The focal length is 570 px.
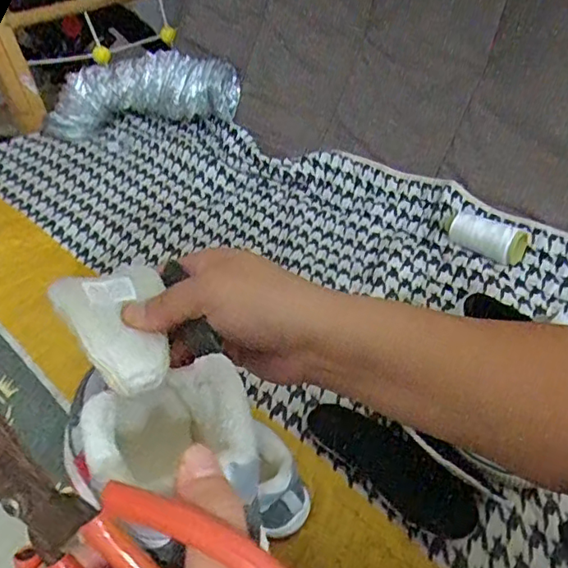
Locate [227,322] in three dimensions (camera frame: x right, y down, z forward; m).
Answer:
(-0.027, 0.019, 0.274)

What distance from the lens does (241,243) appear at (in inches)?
34.62

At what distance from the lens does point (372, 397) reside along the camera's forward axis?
297 millimetres

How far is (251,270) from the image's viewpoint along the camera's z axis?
0.282m

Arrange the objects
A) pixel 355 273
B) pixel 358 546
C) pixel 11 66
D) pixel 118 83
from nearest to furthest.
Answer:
pixel 358 546 → pixel 355 273 → pixel 118 83 → pixel 11 66

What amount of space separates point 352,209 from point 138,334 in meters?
0.642

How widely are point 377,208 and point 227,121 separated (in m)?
0.366

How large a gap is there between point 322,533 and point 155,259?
0.490 metres

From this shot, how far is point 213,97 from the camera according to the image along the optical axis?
1.026m

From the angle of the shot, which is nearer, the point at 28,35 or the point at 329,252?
the point at 329,252

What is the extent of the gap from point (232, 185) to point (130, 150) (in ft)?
0.745

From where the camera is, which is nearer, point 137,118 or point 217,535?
point 217,535

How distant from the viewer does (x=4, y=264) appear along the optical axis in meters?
0.822

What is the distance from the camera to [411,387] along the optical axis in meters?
0.287

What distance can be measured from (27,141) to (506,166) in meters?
0.854

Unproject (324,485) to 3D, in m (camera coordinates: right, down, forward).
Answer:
(0.038, 0.186, 0.527)

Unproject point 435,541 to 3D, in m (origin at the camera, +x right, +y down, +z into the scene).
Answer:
(0.129, 0.219, 0.484)

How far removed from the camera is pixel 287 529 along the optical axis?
0.478m

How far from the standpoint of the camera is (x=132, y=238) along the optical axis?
2.887ft

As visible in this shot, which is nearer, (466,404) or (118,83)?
(466,404)

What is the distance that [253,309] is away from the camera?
26.9 centimetres

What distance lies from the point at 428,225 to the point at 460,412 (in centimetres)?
55.8

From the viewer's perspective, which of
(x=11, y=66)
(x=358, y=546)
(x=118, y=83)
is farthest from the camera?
(x=11, y=66)
